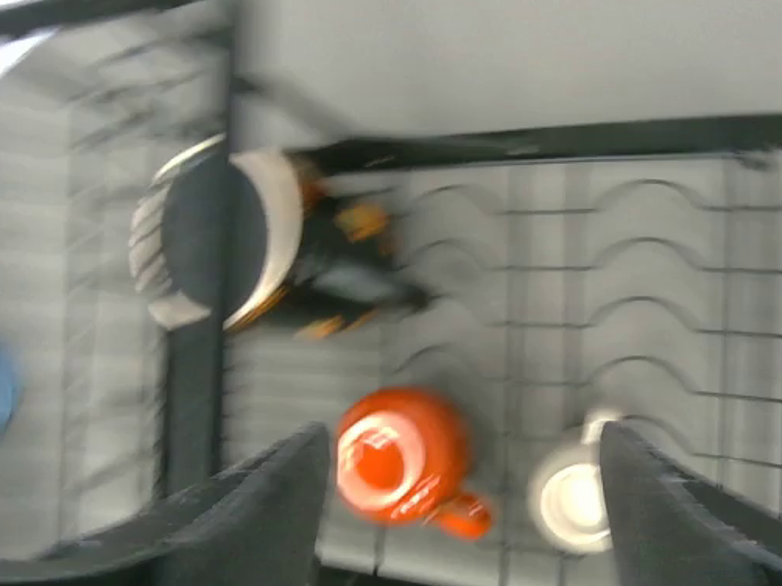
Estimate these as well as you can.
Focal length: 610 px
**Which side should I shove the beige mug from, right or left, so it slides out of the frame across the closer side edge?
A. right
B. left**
B. left

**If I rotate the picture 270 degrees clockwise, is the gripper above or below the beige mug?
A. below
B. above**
A. below

